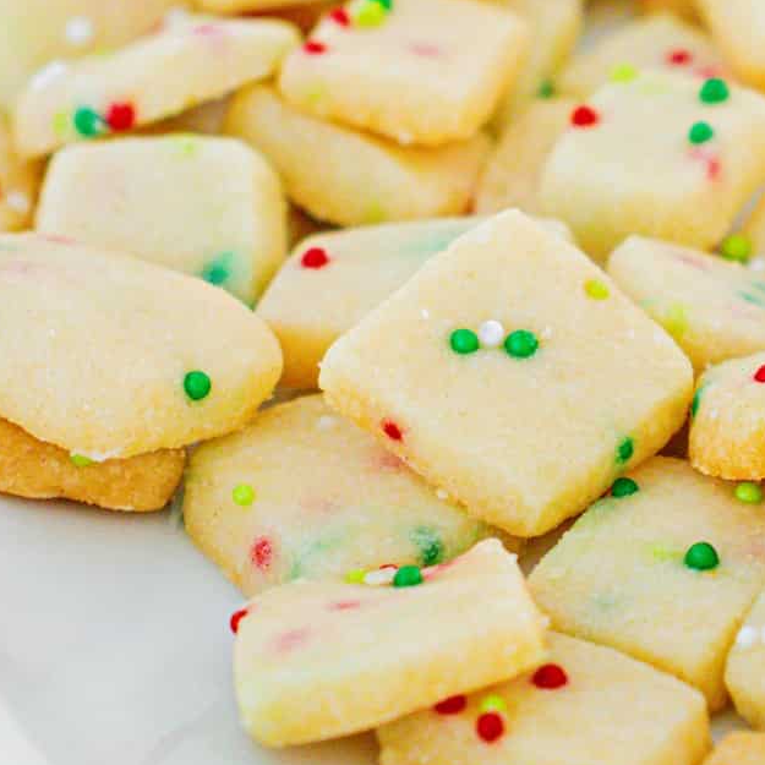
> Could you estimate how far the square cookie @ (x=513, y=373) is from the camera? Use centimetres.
Close to 19.2 cm.
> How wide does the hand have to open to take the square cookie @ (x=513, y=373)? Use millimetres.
Roughly 16 mm.
